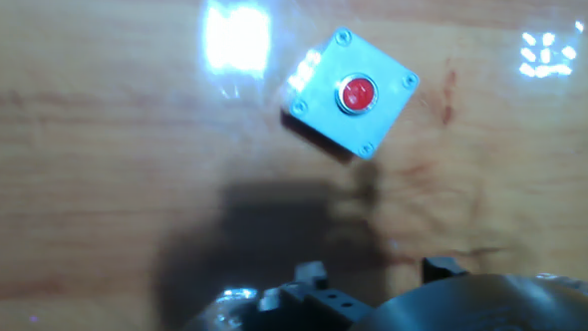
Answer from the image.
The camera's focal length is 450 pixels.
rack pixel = no rack visible
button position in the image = (359, 91)
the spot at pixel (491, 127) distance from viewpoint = 0.438 meters
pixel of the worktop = (89, 184)
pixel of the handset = not in the image
